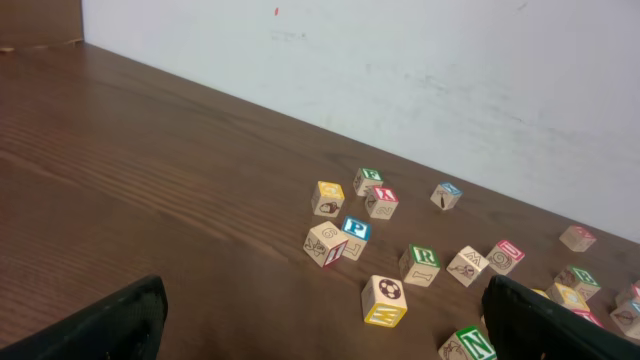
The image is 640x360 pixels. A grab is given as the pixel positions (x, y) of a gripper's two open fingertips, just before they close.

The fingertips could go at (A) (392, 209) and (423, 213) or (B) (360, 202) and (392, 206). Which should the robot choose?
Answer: B

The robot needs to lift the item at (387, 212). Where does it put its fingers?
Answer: [[356, 202], [398, 213]]

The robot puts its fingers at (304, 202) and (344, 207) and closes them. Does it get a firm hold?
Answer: Yes

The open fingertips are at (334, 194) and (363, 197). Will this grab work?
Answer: No

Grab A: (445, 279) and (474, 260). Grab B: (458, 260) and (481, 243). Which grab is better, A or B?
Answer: A

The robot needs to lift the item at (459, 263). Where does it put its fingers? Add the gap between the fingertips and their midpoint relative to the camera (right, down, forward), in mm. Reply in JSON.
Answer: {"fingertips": [[439, 249], [489, 296]], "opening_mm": 73, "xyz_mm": [165, 107, 379]}

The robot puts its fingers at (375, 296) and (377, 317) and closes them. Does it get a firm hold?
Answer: No

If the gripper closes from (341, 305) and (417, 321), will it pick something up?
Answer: Yes

